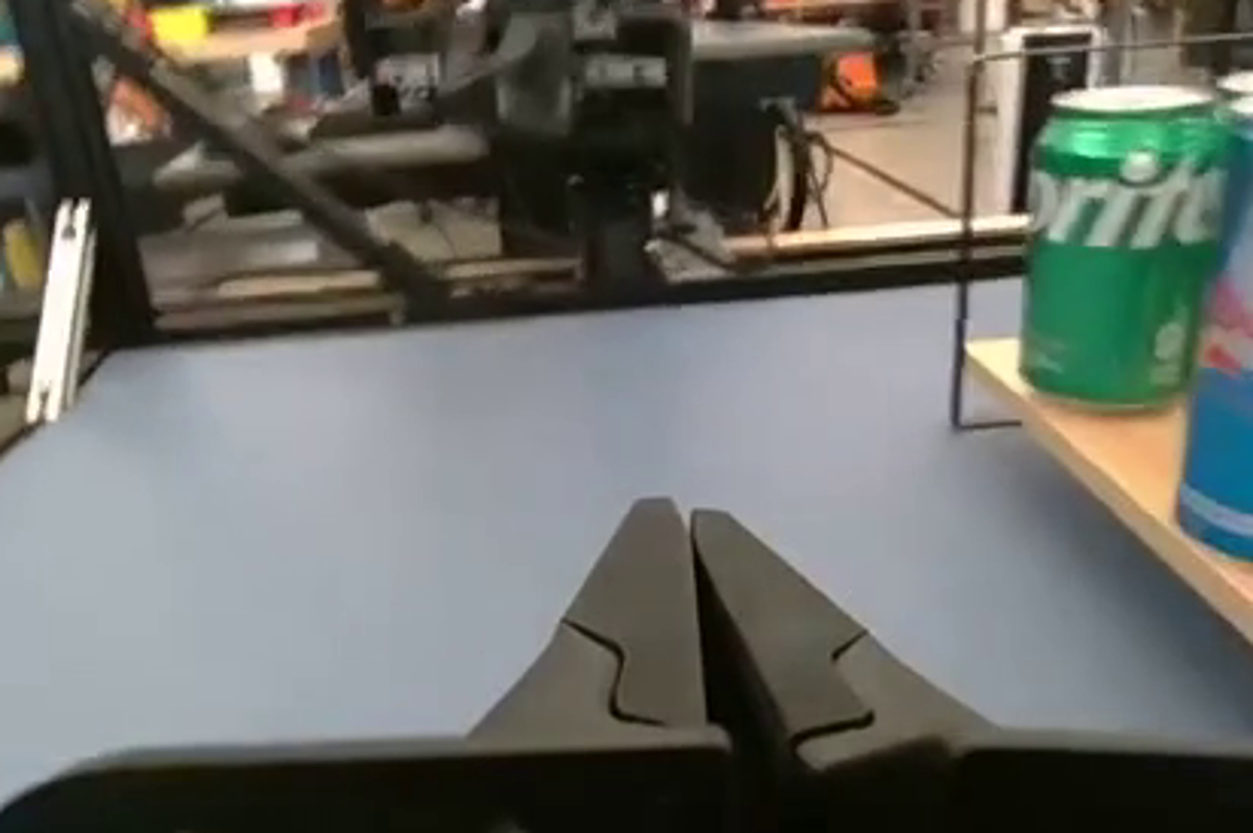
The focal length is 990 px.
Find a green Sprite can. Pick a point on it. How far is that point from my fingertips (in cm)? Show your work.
Where the fingertips would meet: at (694, 553), depth ~ 10.9 cm
Green Sprite can: at (1126, 141), depth ~ 35.8 cm
Forward = object depth - fingertip depth = 35.8 - 10.9 = 24.9 cm
Right of the fingertips ~ 18.2 cm
Down from the fingertips ~ -10.7 cm
Distance = sqrt(forward**2 + right**2 + down**2) = sqrt(24.9**2 + 18.2**2 + (-10.7)**2) = 32.6 cm
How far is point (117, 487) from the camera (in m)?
0.506
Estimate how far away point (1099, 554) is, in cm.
38.2
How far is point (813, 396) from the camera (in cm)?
54.7
